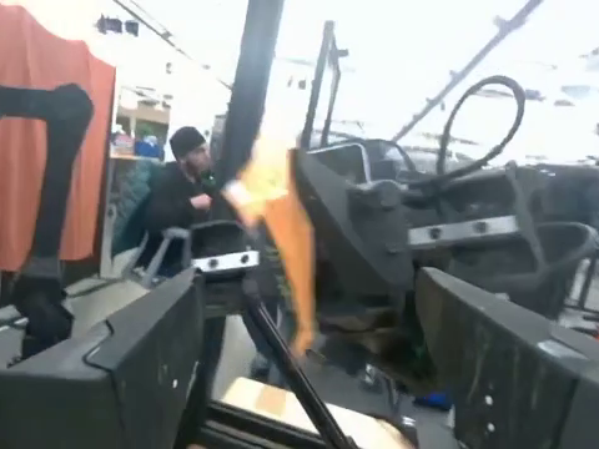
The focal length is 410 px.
How far off is the person located at <184, 187> from whoever took this picture in cm? Leave out the unit. Answer: 197.5
What is the depth value of the spot at pixel <15, 176> in cm? Leave out the unit. Answer: 208.9
Nearer to camera: the spot at pixel <466, 412>, or the spot at pixel <150, 225>? Answer: spot at pixel <466, 412>
Report the point-to-point distance between the spot at pixel <502, 216> and the person located at <184, 187>. Use cm. Leave out the unit. Answer: 187.9
Roughly how far is the spot at pixel <399, 248> from the spot at pixel <111, 394> in the actual scene in cm? Leave out the unit. Answer: 16.4
camera to the spot at pixel <399, 248> distance pls
Use cm. Leave out the unit. Answer: 20.6
How far into the scene is the spot at pixel <524, 313>, counting from the camera in cm? Leave out the unit. Answer: 7.8
